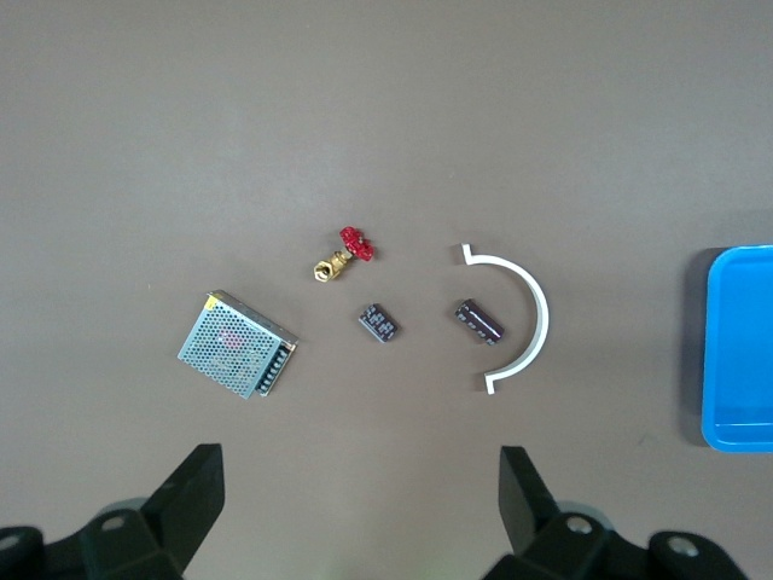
Question: In its own camera frame, must the tool tip rise or drop to point straight at the red-handled brass valve near <358, 247>?
Answer: Up

Question: How far ahead along the tool axis is the red-handled brass valve near <358, 247> from the TCP? A rough figure will do.
Answer: 17 inches

Question: What's the horizontal offset of the small dark component near <468, 313> from the tool tip in this view? A rough figure will do.
Answer: Right by 4 inches

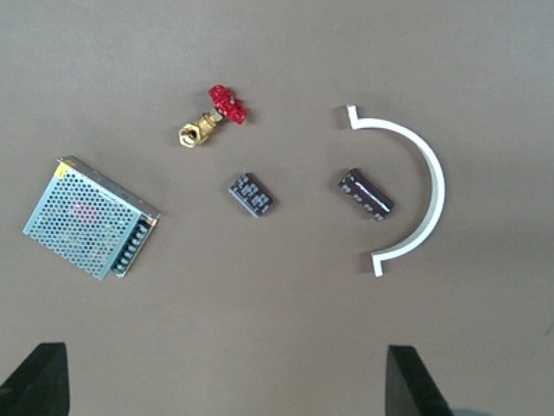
Question: In its own camera frame, must the tool tip rise or drop to point straight at the red-handled brass valve near <226, 106>?
Answer: Up

Question: How far ahead along the tool axis is the red-handled brass valve near <226, 106> from the TCP? A rough figure will do.
Answer: 17 inches

Question: What's the horizontal offset of the red-handled brass valve near <226, 106> from the tool tip in this view? A rough figure will do.
Answer: Left by 1 inch

